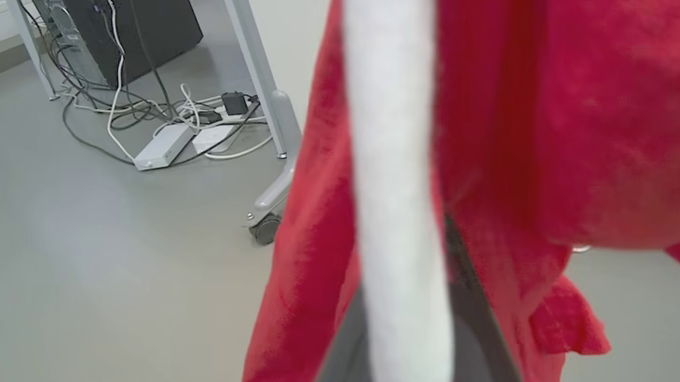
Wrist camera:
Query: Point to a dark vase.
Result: Not found.
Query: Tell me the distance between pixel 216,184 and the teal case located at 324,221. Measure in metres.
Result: Not in frame.
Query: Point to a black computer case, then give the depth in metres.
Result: 119,7, 1.789 meters
